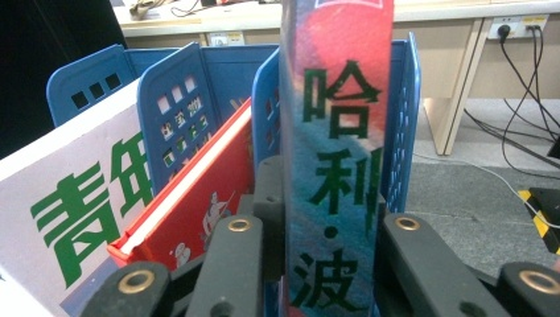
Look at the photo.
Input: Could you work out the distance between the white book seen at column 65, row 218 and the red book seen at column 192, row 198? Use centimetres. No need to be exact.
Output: 8 cm
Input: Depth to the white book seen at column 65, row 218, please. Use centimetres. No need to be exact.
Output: 15 cm
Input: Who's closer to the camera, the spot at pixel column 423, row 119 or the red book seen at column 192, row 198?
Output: The red book seen at column 192, row 198
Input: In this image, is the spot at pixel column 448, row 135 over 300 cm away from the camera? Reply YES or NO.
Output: NO
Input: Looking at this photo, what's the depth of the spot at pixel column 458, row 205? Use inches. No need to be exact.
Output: 48 in
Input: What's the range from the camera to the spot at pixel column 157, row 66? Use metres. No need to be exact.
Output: 0.20 m
